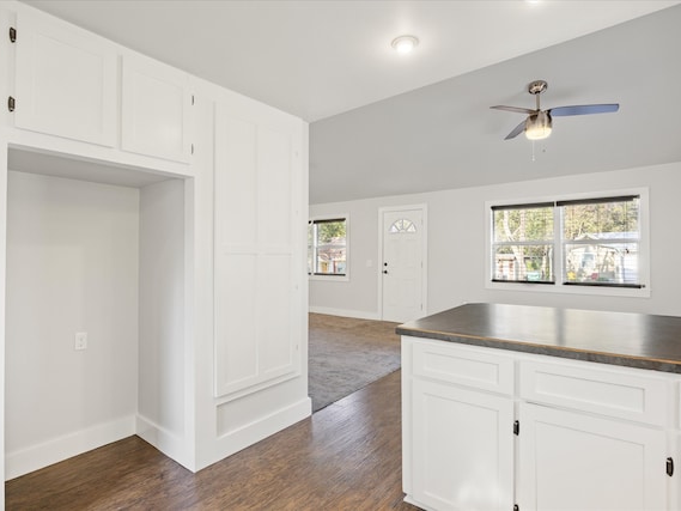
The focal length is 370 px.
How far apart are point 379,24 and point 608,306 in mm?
4890

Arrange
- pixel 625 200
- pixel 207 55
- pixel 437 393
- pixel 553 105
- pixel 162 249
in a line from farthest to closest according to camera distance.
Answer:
pixel 625 200
pixel 553 105
pixel 162 249
pixel 207 55
pixel 437 393

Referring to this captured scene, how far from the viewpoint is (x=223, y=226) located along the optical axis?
2381mm

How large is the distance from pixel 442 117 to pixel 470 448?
3.65 meters

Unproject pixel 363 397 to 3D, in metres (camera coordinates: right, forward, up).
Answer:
(0.21, 3.33, -1.28)

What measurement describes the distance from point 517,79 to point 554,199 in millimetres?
2393

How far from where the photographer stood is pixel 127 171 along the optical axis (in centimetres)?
220

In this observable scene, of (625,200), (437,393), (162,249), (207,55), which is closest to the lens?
(437,393)

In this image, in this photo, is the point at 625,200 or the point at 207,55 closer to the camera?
the point at 207,55

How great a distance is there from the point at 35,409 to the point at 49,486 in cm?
46

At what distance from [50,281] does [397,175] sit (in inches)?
185

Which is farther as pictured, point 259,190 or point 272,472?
point 259,190

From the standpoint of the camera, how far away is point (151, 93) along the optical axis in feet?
6.73

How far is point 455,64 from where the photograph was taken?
7.25 feet

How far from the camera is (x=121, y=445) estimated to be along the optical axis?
251cm

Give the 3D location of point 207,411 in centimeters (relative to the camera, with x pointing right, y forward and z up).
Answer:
(-81, 228, -95)

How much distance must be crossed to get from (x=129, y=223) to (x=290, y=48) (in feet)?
5.41

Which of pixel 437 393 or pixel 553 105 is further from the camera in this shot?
pixel 553 105

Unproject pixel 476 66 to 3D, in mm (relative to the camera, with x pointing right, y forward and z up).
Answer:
(828, 2242, 1145)

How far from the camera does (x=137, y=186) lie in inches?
103

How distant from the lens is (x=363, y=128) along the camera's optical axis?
15.8 ft

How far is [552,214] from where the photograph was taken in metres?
5.32

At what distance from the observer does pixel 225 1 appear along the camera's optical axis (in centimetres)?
167
